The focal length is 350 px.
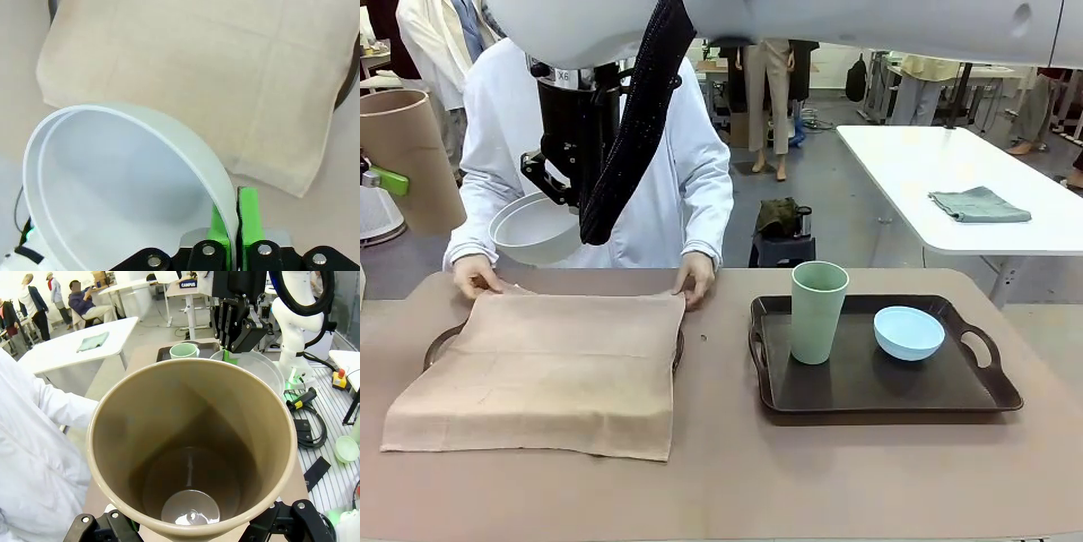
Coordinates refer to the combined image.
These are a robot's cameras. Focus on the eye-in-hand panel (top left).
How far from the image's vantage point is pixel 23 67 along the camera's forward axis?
544 millimetres

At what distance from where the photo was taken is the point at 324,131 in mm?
402

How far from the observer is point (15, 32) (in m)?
0.533

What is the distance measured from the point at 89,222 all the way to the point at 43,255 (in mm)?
428

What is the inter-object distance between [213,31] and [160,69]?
0.087 meters

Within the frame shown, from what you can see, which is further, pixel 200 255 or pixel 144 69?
pixel 144 69

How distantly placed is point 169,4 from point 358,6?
0.238 meters

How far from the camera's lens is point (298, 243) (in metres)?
0.458

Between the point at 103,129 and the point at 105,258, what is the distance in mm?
75

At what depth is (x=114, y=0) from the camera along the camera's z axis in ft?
1.500

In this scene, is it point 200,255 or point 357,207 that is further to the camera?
point 357,207

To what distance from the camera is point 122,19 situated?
458mm

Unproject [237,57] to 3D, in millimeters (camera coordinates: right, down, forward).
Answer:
(70, -96, 424)

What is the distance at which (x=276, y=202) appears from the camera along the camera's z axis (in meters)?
0.456

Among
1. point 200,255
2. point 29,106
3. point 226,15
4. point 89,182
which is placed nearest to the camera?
point 200,255

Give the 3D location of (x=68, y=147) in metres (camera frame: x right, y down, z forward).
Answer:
(-0.058, 0.007, 0.177)

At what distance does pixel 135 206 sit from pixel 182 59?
0.293m

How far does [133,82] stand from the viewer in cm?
47.1

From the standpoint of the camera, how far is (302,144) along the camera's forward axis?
41.5 cm

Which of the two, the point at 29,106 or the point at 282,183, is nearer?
the point at 282,183

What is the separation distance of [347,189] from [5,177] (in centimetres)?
142.6

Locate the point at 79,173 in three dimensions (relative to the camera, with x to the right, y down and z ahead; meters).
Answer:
(-0.054, 0.021, 0.184)

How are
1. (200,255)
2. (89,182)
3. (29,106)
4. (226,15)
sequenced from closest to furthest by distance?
1. (200,255)
2. (89,182)
3. (226,15)
4. (29,106)
